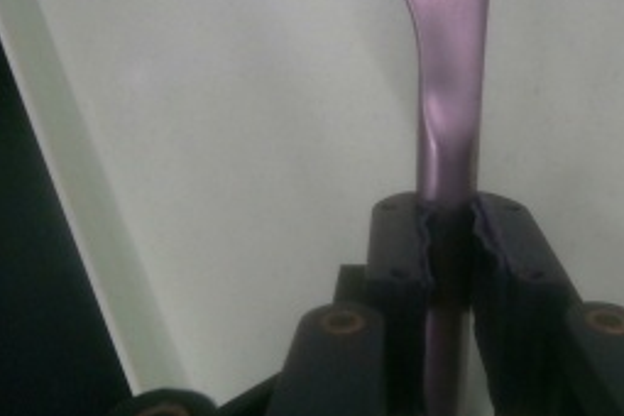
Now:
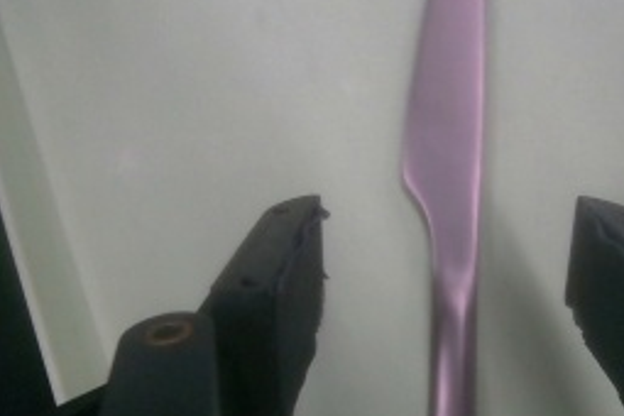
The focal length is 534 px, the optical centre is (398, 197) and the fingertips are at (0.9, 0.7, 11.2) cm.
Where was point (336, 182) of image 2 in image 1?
[331, 69]
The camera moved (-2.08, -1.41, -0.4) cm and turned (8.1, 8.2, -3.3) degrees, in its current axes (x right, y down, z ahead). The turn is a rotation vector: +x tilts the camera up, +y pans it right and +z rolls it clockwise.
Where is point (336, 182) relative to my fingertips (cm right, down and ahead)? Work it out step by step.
Same point in image 1: (331, 69)
Lens distortion: small
Corrected for the turn = (331, 69) rotated by (-8.1, -8.2, 3.3) degrees = (259, 139)
Disparity in x = 259 − 336 = -77 px
Pixels from centre = 259 − 398 = -139 px
Depth = (focal length × move right − pixels from centre × move ahead) ÷ disparity = (534 × (-2.08) − (-139) × (-0.4)) ÷ (-77) = (-1110.72 − 55.6) ÷ (-77) = -1166.32 ÷ (-77) = 15.1 cm
Right of the camera = (x − centre x) × depth ÷ focal length = (336 − 398) × 15.1 ÷ 534 = -1.8 cm
Down from the camera = (y − centre y) × depth ÷ focal length = (182 − 197) × 15.1 ÷ 534 = -0.4 cm
Offset = (right, down, depth) − fingertips = (-1.8, -0.4, 15.1) − (0.9, 0.7, 11.2) = (-2.7, -1.1, 3.9) cm
Is that point where the fingertips would close? no
